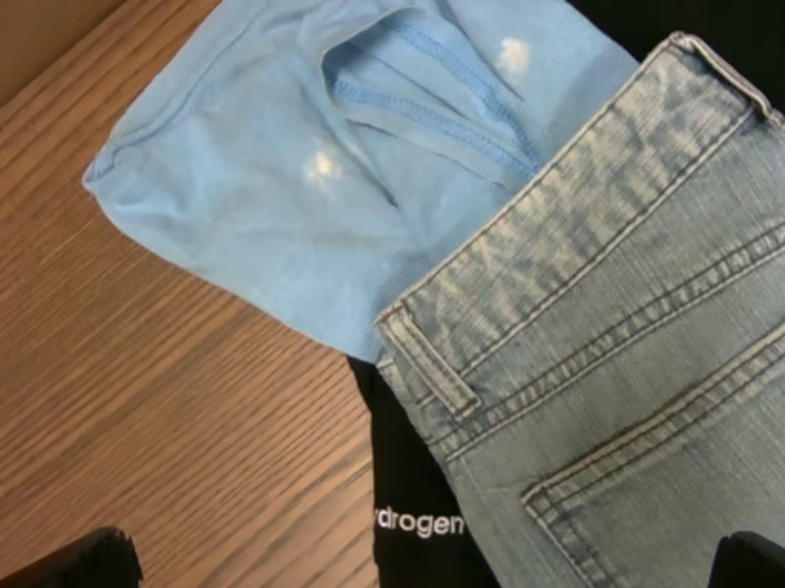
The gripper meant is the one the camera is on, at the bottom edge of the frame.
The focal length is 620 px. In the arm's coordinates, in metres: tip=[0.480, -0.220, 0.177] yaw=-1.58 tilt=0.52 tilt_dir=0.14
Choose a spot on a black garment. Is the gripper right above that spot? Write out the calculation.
Black garment: at (431, 562)
Spot straight below the gripper: (456, 461)
Gap right in the image ~ -0.012 m
Gap up in the image ~ -0.044 m
Image right, in the arm's axes = (cos(yaw), sin(yaw)) = (cos(-1.58), sin(-1.58)) = (-0.009, -1.000)
Image up, in the arm's axes = (-sin(yaw), cos(yaw)) = (1.000, -0.009)
Move = gap right * image right + gap up * image up = -0.012 * (-0.009, -1.000) + (-0.044) * (1.000, -0.009) = (-0.044, 0.012) m
Goal = tip + move = (0.480, -0.220) + (-0.044, 0.012) = (0.436, -0.208) m
Length of the move = sqrt((-0.044)**2 + 0.012**2) = 0.046 m
Lined up (within 0.02 m)? 0.046 >= 0.02, so no
